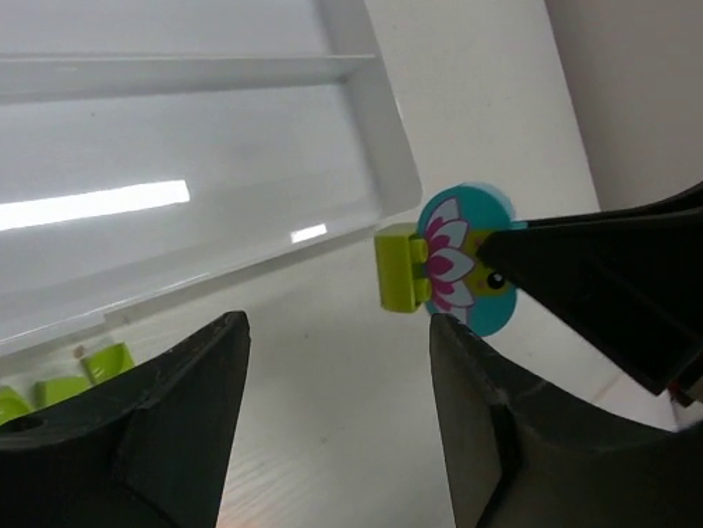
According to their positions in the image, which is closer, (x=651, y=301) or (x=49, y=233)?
(x=651, y=301)

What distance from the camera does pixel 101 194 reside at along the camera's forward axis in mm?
255

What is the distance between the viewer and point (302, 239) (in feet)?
1.078

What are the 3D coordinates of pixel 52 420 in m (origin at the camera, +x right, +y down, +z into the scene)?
(-0.042, 0.022, 0.077)

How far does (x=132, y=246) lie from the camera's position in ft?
0.855

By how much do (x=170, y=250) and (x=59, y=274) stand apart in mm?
51

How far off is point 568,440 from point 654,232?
155 millimetres

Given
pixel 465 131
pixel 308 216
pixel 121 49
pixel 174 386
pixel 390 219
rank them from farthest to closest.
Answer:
pixel 465 131 → pixel 390 219 → pixel 308 216 → pixel 121 49 → pixel 174 386

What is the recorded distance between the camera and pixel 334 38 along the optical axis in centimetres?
36.6

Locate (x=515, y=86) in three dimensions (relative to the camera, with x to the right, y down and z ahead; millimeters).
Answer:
(161, -174, 532)

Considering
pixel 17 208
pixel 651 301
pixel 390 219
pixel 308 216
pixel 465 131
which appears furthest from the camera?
pixel 465 131

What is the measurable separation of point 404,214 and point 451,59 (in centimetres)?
16.4

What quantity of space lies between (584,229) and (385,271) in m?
0.081

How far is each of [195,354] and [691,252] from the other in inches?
6.67

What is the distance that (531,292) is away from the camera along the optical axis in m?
0.209

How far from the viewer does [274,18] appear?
34.0cm

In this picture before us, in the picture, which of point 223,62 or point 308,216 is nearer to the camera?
point 223,62

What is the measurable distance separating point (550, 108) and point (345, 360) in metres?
0.391

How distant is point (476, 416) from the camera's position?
3.70 inches

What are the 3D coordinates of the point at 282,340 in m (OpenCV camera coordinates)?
(-0.039, 0.043, 0.310)

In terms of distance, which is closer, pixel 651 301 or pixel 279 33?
pixel 651 301

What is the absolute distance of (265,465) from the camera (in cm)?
29.1

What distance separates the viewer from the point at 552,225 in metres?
0.223
